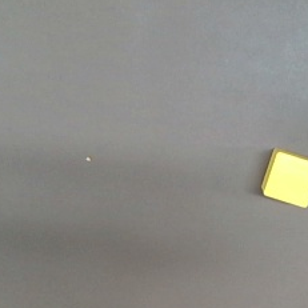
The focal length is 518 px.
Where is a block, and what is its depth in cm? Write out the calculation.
Pixel: (292, 179)
Endpoints: (283, 202), (298, 154)
Span in pixels = √((298 − 283)² + (202 − 154)²) = 50 px
True span ≈ 5.2 cm
Distance from the camera = focal length × true span / span in pixels = 518 × 5.2 / 50 = 53.9 cm
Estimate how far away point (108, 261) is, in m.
0.627
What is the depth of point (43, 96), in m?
0.585
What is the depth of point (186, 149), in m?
0.593
